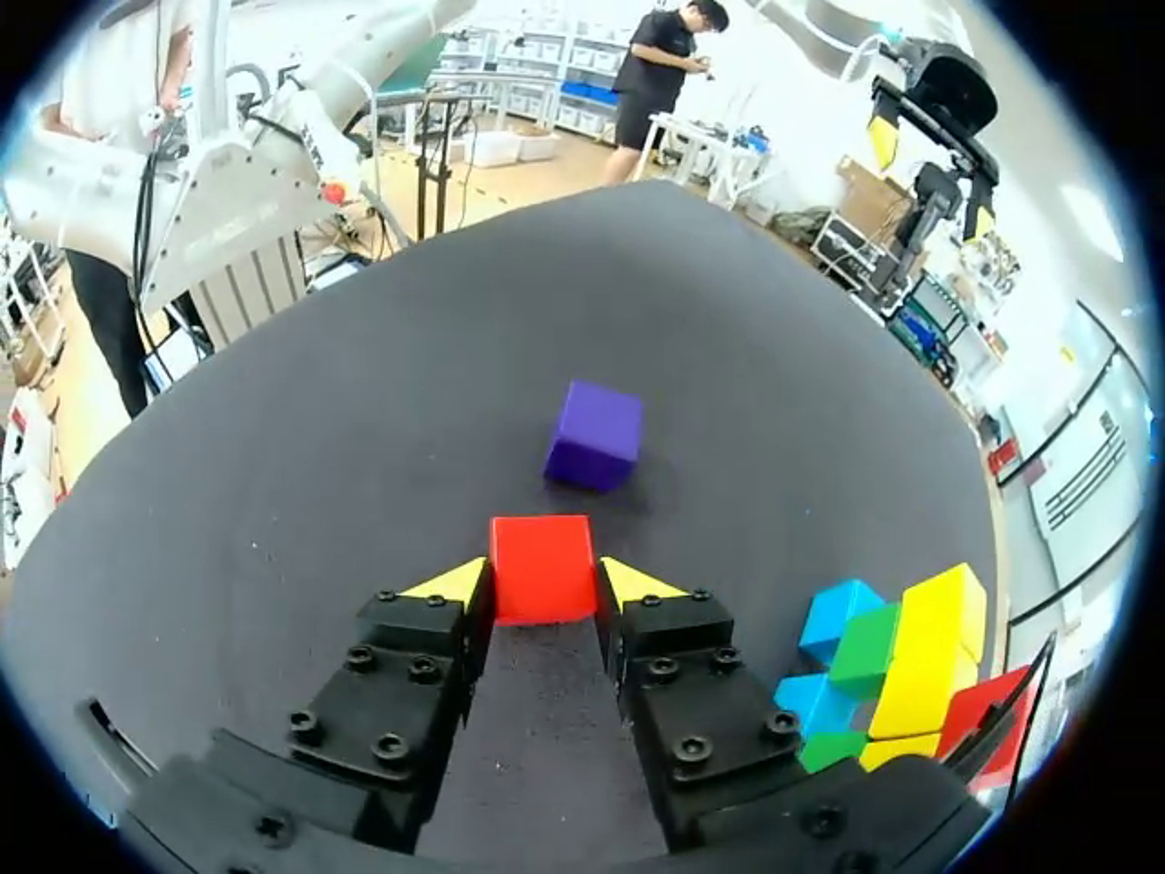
1. Edge to edge, how wide is the purple cube at 596,437?
Options: 6.1 centimetres | 3.1 centimetres
3.1 centimetres
2. Which of the red cube at 539,554 and the purple cube at 596,437 is at the front, depth-wise?
Options: the red cube | the purple cube
the red cube
